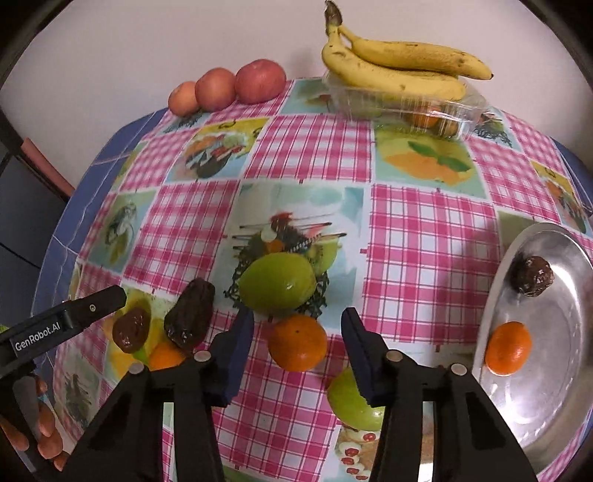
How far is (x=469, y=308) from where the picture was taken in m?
0.132

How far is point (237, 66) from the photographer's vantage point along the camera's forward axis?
0.307 m

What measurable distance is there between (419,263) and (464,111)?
0.601ft

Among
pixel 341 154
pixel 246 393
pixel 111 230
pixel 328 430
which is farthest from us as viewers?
pixel 111 230

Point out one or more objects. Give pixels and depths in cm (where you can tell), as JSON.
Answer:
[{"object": "clear plastic box", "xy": [408, 108]}, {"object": "checked tablecloth", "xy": [426, 237], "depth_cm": 15.8}, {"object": "metal plate", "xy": [556, 370]}, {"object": "mandarin", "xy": [508, 348]}, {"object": "big green lime", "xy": [277, 287], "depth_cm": 13.7}, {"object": "dark round date", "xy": [532, 276]}]

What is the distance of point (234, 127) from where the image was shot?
271 millimetres

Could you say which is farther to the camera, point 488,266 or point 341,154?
point 341,154

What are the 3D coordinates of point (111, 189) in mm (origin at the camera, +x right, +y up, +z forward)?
(-335, 118, 301)

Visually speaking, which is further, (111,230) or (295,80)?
(295,80)

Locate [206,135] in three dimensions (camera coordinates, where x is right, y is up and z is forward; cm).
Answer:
(-12.8, 17.1, 27.8)

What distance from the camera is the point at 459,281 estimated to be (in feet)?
0.464

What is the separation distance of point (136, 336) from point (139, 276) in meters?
0.074

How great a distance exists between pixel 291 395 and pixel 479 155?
0.306 meters

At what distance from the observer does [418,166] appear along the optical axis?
184 millimetres

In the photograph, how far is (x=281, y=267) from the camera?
140mm

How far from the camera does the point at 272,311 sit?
5.67 inches

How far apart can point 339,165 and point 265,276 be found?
0.128 meters

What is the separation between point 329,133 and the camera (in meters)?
0.226
